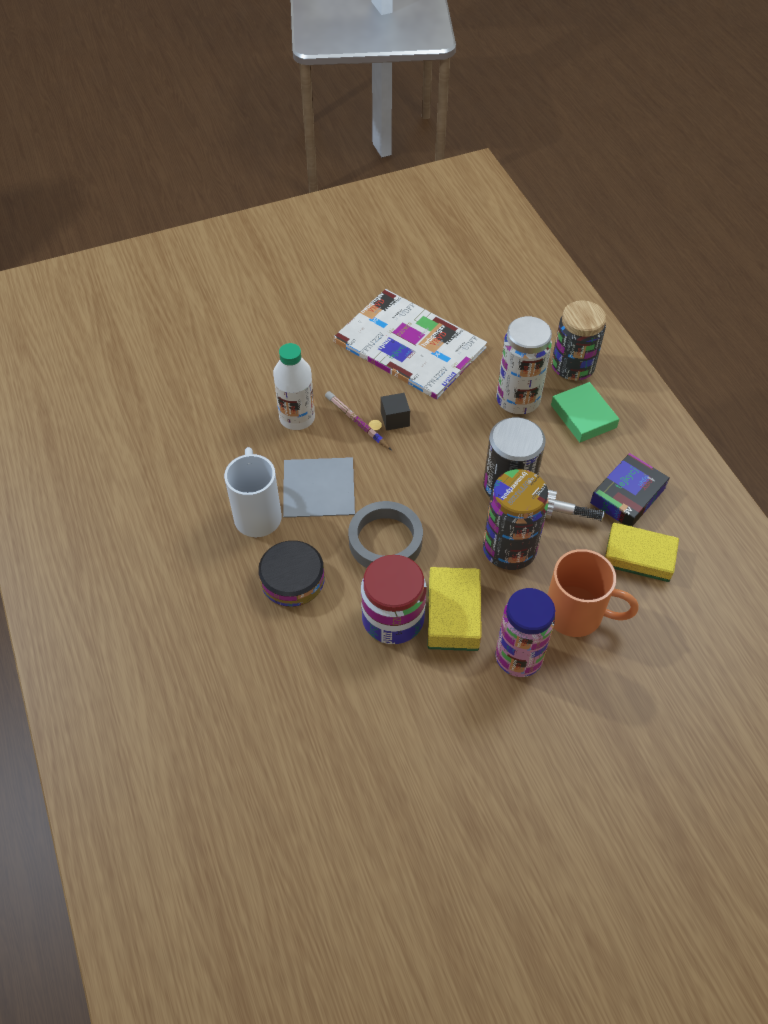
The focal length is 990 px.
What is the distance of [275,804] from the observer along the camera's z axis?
44.77 inches

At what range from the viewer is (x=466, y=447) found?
4.708 ft

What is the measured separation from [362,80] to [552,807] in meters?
2.873

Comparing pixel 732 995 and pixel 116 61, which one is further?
pixel 116 61

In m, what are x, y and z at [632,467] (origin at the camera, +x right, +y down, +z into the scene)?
(0.348, -0.062, 1.380)

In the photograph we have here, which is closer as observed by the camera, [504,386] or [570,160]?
[504,386]

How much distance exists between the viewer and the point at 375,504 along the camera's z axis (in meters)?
1.348

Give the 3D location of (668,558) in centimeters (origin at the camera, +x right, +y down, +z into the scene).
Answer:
(37.4, 6.1, 129.6)

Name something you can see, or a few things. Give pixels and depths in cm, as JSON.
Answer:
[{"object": "box", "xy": [629, 490], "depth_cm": 135.7}]

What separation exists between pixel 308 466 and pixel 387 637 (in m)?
0.306

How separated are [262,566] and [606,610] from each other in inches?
17.47

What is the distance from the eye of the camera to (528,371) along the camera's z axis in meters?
1.387

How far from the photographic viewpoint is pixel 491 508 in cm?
123.9

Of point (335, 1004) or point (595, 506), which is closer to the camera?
point (335, 1004)

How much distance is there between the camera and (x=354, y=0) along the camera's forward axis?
9.105 feet

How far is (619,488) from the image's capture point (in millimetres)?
1359

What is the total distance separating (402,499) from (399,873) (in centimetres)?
50.8

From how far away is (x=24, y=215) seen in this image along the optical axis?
295.3 centimetres
